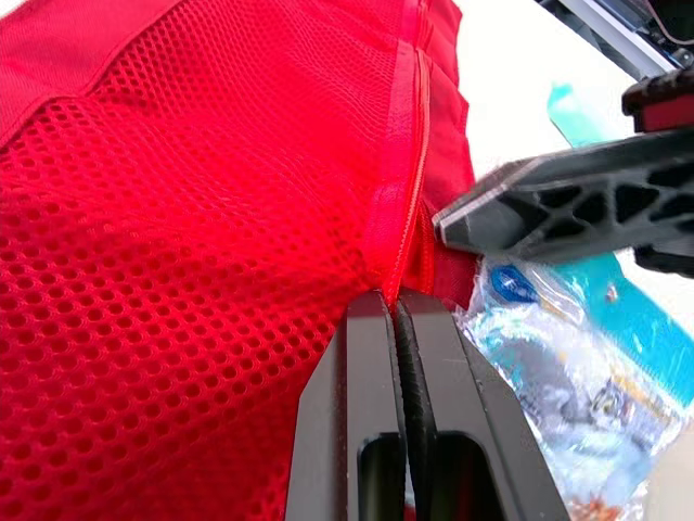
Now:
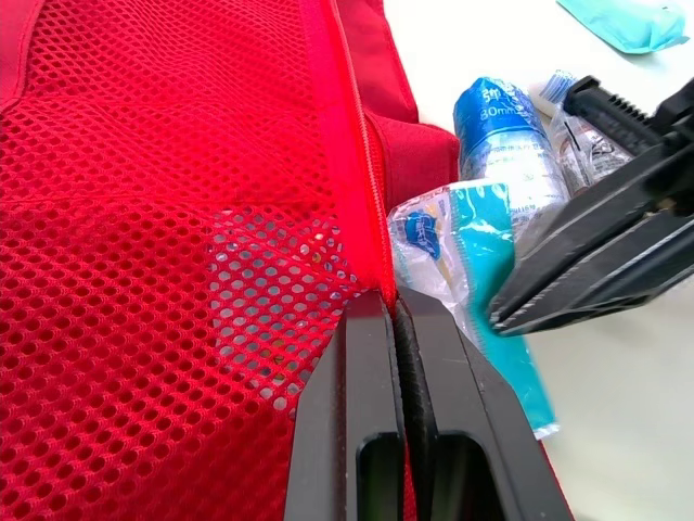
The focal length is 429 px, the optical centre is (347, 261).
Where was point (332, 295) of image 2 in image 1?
hidden
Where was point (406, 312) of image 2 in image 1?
on the gripper
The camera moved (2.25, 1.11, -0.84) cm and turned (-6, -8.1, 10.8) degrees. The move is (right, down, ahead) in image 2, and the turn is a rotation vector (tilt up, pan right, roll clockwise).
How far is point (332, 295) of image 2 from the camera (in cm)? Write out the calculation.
Match in image 1: hidden, so can't triangulate
Depth ≈ 11.3 cm
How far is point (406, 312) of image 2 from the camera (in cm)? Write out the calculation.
Match in image 1: it moves with the camera, so can't triangulate
Depth ≈ 8.2 cm
